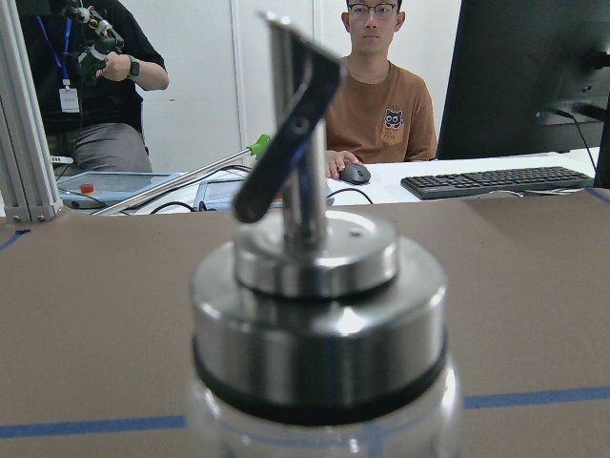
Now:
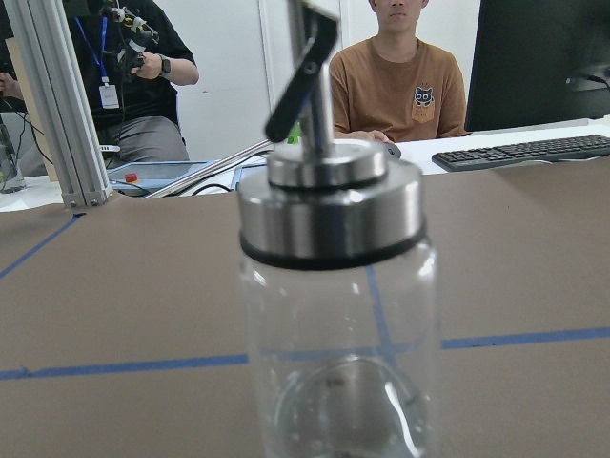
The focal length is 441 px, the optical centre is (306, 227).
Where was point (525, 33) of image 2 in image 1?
[499, 66]
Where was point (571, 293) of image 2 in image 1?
[553, 345]
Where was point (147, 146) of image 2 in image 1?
[107, 154]
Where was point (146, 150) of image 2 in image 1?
[106, 158]
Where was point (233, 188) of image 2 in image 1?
[196, 207]
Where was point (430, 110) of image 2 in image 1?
[399, 132]
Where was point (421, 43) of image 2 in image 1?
[393, 66]
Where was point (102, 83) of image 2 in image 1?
[63, 86]
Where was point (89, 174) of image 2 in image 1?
[36, 186]
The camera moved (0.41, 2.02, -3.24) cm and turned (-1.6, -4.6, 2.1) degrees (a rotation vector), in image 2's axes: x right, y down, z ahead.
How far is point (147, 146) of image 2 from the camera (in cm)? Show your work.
Same point in image 1: (107, 154)
Lens distortion: small
With the camera's turn undone = (107, 154) rotated by (1.6, 4.6, -2.1) degrees = (145, 150)
Shift in y = 150 − 146 = 4 px, too small to triangulate
Depth by eye ≈ 149.0 cm
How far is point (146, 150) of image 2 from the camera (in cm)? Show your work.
Same point in image 1: (106, 158)
Lens distortion: small
With the camera's turn undone = (106, 158) rotated by (1.6, 4.6, -2.1) degrees = (144, 154)
Shift in y = 154 − 150 = 4 px, too small to triangulate
Depth by eye ≈ 147.6 cm
